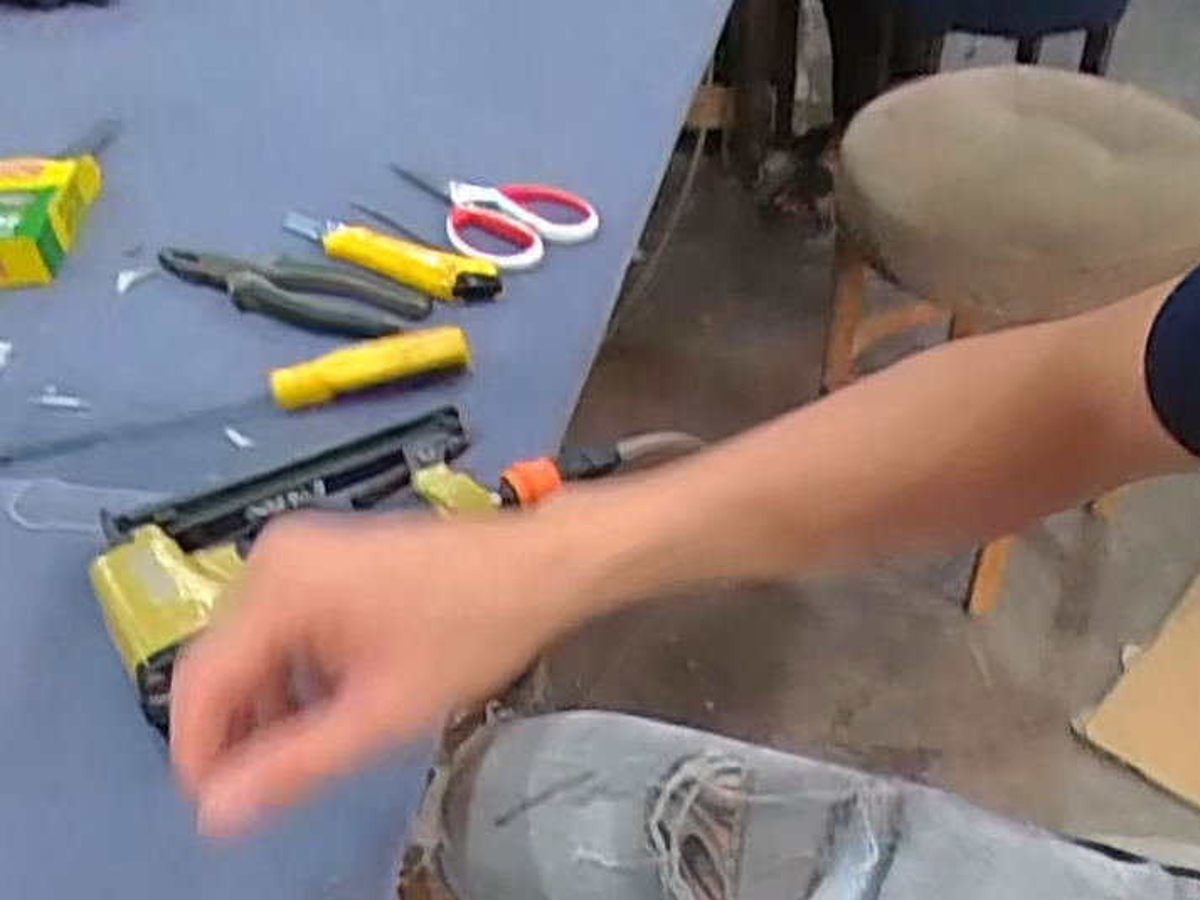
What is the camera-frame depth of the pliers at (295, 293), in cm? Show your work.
Opposite edges: (158, 261), (429, 314)
Physical span across the view: about 17.9 cm
Apparent span = sqrt((429 - 158)^2 + (314 - 261)^2) = 276 px
Focal length: about 1140 px
Distance = focal length * physical span / apparent span = 1140 * 17.9 / 276 = 73.9 cm
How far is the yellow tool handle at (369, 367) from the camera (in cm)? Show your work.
Opposite edges: (269, 391), (467, 341)
Physical span across the view: about 12.1 cm
Apparent span = sqrt((467 - 269)^2 + (391 - 341)^2) = 204 px
Distance = focal length * physical span / apparent span = 1140 * 12.1 / 204 = 67.6 cm
